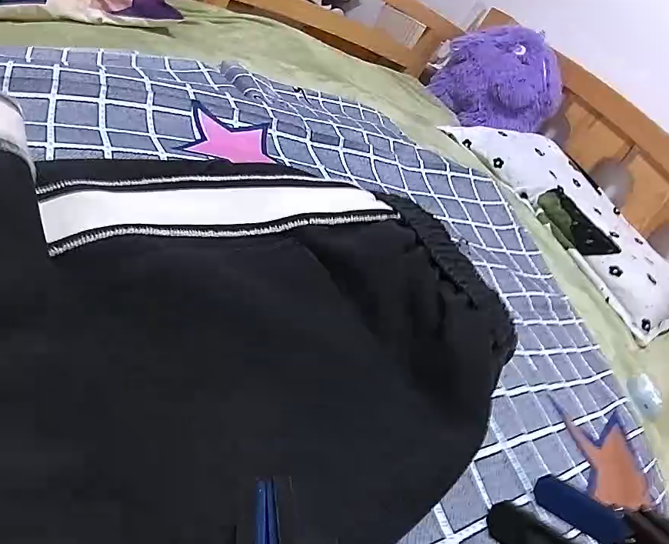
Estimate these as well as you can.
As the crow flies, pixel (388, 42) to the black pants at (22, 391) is 139.3 cm.
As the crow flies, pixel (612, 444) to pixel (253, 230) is 38.1 cm.
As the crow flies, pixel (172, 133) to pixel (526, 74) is 113.2 cm.
